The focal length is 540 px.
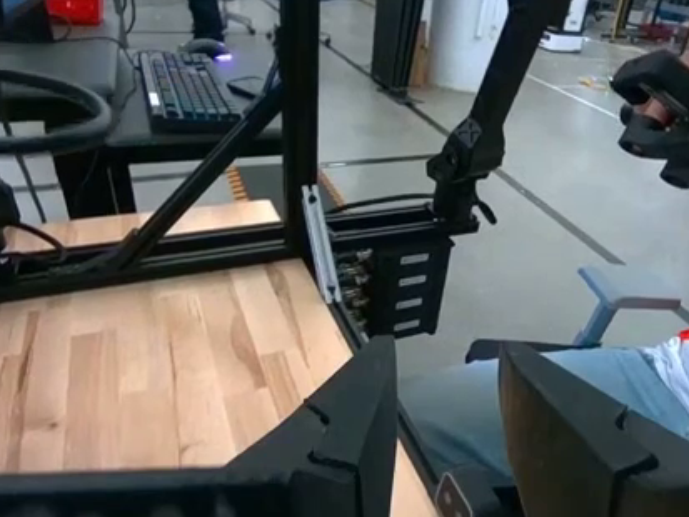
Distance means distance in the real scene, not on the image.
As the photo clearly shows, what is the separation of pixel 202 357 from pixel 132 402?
7.9 centimetres

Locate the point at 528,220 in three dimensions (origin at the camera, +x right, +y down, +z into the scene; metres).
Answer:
(0.883, -0.181, 2.522)

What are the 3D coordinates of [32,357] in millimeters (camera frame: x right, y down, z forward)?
(-308, 99, 570)

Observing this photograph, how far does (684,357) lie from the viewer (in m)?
0.728

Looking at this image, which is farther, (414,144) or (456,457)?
(414,144)

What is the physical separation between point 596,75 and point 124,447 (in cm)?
523.8

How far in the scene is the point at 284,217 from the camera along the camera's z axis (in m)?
0.757

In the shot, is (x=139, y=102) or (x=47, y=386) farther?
(x=139, y=102)

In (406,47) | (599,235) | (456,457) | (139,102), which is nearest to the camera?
(456,457)

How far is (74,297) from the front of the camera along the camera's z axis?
65.3 centimetres

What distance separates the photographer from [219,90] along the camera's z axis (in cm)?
102.4

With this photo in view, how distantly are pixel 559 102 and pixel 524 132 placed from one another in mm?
890

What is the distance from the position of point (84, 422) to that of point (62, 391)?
51 millimetres

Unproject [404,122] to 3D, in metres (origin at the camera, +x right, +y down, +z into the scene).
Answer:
(0.389, -0.866, 3.439)

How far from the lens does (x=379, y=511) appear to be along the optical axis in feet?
0.261

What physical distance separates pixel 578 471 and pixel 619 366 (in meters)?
0.825

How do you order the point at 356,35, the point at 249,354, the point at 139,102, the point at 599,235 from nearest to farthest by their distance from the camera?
1. the point at 249,354
2. the point at 139,102
3. the point at 599,235
4. the point at 356,35

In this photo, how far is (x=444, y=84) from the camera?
385.5cm

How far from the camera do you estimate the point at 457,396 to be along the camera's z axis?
0.794 m

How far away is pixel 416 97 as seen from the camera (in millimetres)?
3860

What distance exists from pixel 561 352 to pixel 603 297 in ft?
0.384

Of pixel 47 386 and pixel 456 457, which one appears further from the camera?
pixel 456 457

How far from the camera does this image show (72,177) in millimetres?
935
